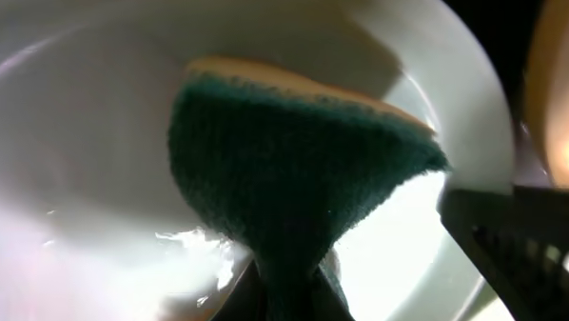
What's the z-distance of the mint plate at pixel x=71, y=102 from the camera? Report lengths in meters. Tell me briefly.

It's 0.074 metres away.

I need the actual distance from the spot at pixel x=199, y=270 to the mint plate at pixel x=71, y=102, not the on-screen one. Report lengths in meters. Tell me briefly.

That's roughly 0.065 metres.

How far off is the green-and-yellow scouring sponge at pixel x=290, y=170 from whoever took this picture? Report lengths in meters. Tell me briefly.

Looks like 0.082 metres.

